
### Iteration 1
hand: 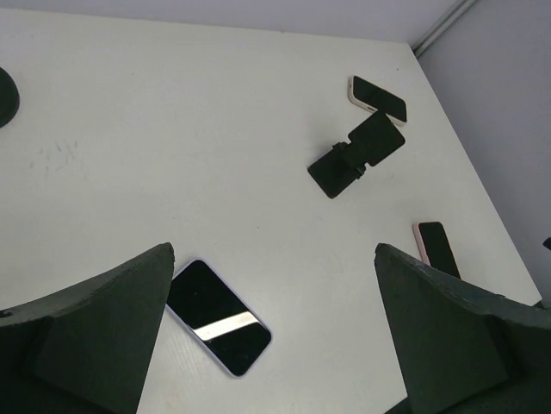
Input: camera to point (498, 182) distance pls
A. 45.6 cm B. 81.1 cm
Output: B
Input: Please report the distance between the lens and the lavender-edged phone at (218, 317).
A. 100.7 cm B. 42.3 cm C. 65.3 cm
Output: B
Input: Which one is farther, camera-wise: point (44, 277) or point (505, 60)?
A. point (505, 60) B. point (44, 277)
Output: A

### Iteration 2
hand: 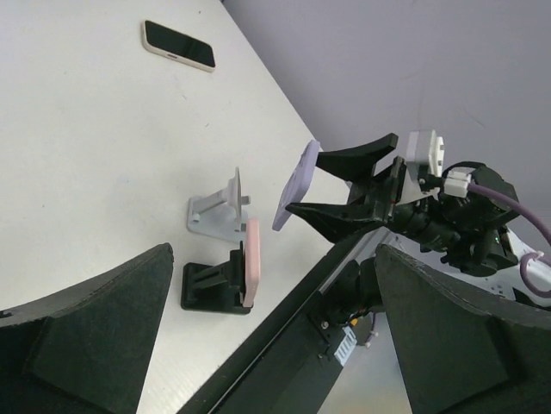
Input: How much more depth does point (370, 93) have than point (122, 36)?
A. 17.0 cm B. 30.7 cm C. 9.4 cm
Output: A
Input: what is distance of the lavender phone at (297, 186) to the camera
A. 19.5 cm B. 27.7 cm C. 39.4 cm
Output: C
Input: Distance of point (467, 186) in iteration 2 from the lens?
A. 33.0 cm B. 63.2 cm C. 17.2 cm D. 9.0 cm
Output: A
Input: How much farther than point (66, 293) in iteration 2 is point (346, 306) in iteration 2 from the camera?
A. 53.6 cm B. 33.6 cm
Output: A
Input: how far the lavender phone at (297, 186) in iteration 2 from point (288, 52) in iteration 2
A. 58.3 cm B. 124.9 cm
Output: A
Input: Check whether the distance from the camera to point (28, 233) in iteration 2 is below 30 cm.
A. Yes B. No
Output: B
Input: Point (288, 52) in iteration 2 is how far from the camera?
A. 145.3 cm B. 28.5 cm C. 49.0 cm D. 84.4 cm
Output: D
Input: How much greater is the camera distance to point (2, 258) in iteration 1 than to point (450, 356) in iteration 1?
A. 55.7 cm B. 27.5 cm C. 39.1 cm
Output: B
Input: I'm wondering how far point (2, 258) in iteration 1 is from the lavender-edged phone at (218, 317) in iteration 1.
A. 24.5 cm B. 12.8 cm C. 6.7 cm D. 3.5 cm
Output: A
